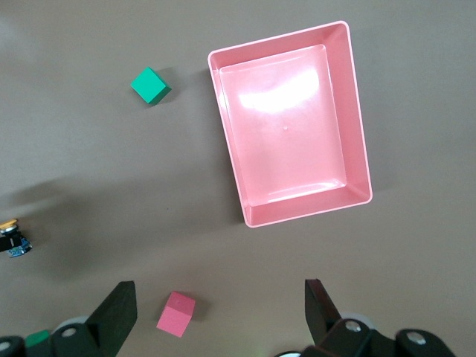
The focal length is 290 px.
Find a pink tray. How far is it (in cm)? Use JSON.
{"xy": [286, 87], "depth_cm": 58.0}
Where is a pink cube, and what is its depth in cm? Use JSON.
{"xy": [177, 312], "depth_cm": 62.2}
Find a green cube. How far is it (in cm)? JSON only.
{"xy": [149, 85], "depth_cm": 53.5}
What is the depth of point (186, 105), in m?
0.591
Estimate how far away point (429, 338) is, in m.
0.093
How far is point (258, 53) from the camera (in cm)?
53.7
